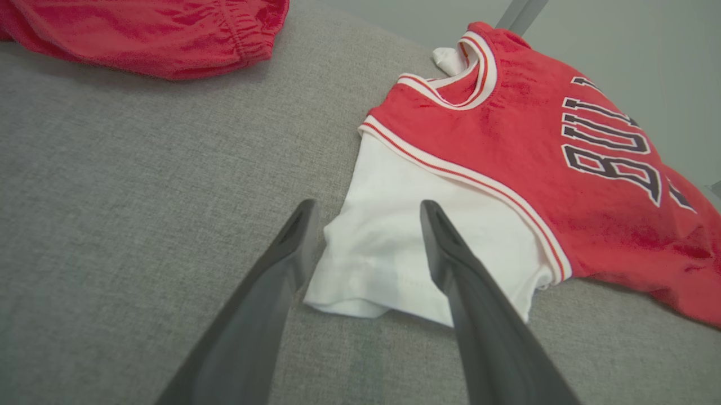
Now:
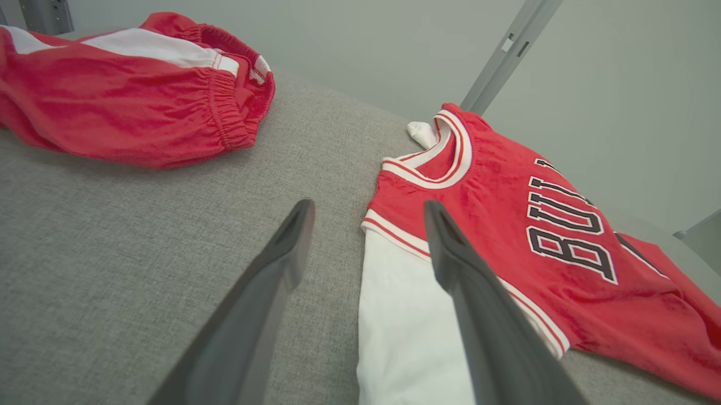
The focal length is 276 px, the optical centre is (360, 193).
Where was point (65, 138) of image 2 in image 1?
[68, 41]
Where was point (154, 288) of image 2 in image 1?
[177, 198]
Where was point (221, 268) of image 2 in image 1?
[246, 181]
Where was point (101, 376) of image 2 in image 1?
[129, 280]
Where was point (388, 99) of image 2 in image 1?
[407, 34]
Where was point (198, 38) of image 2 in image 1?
out of view
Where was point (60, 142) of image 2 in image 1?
[63, 45]
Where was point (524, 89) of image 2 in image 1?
[559, 22]
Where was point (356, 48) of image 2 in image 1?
out of view
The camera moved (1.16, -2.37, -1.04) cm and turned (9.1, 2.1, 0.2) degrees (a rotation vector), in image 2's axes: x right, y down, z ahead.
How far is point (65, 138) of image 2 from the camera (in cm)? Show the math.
Match in image 1: (68, 41)
Lens distortion: too large to triangulate
Depth ≈ 14.1 cm
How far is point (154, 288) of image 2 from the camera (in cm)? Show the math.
Match in image 1: (177, 198)
Lens distortion: small
Corrected for the turn = (177, 198) rotated by (-9.1, -2.1, -0.2) degrees = (159, 244)
Parallax in y = 244 − 288 = -44 px
Pixels from centre = 244 − 193 = 51 px
Depth = (focal length × move down − pixels from centre × move ahead) / parallax = (276 × (-2.37) − 51 × (-1.04)) / (-44) = (-654.12 − (-53.04)) / (-44) = -601.08 / (-44) = 13.7 cm
